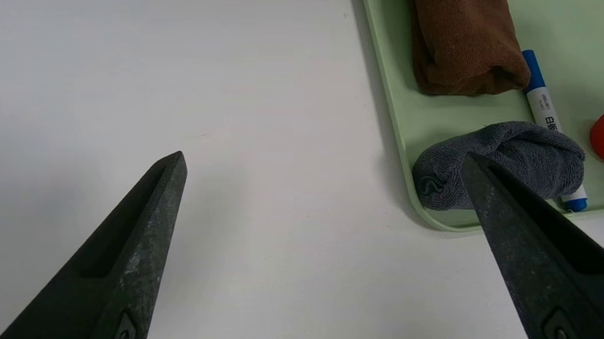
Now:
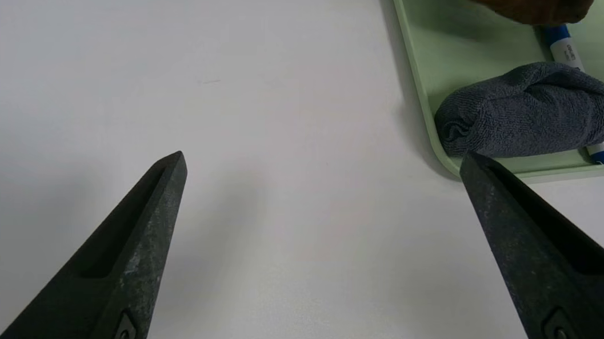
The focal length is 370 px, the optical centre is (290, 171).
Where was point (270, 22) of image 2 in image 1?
[256, 76]
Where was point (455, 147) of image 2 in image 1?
[430, 202]
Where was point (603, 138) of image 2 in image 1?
[572, 191]
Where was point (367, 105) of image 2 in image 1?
[348, 157]
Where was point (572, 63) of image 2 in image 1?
[547, 112]
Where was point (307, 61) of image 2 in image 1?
[291, 114]
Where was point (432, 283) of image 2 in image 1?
[408, 332]
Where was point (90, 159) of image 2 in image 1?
[83, 215]
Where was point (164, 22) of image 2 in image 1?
[155, 78]
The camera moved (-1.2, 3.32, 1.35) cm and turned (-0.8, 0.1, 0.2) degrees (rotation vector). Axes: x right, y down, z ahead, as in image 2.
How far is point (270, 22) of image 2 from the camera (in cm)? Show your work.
Match in image 1: (256, 76)
Lens distortion: small
Without the rotation = (256, 76) rotated by (0.8, -0.1, -0.2) degrees = (255, 71)
Shift in y = 71 - 22 = 49 px
Pixels from centre = 71 - 171 = -100 px
Depth = (focal length * move down - pixels from centre * move ahead) / shift = (370 * 3.32 - (-100) * 1.35) / 49 = (1228.4 - (-135)) / 49 = 1363.4 / 49 = 27.8 cm
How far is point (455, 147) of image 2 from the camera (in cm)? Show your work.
Match in image 1: (430, 202)
Lens distortion: small
Without the rotation = (430, 202) rotated by (0.8, -0.1, -0.2) degrees = (429, 196)
Shift in y = 196 - 147 = 49 px
Pixels from centre = 196 - 171 = 25 px
Depth = (focal length * move down - pixels from centre * move ahead) / shift = (370 * 3.32 - 25 * 1.35) / 49 = (1228.4 - 33.75) / 49 = 1194.65 / 49 = 24.4 cm
